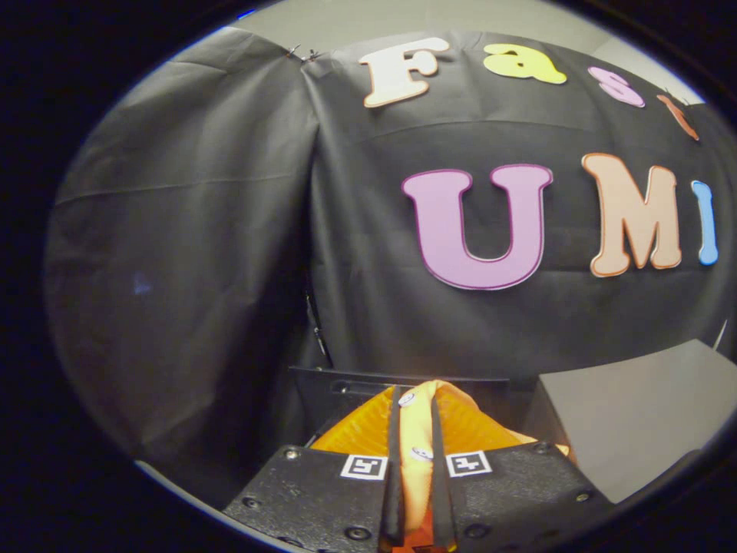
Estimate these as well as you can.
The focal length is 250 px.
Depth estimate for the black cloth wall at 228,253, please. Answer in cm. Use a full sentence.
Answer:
The depth of the black cloth wall at 228,253 is 41.5 centimeters.
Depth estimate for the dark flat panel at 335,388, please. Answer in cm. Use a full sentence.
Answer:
The depth of the dark flat panel at 335,388 is 36.0 centimeters.
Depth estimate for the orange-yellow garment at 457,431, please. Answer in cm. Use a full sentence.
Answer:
The depth of the orange-yellow garment at 457,431 is 8.1 centimeters.
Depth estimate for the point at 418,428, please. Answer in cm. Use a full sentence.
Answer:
The depth of the point at 418,428 is 9.0 centimeters.
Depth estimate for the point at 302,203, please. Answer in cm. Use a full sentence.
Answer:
The depth of the point at 302,203 is 56.5 centimeters.
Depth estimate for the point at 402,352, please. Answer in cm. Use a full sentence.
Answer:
The depth of the point at 402,352 is 61.5 centimeters.
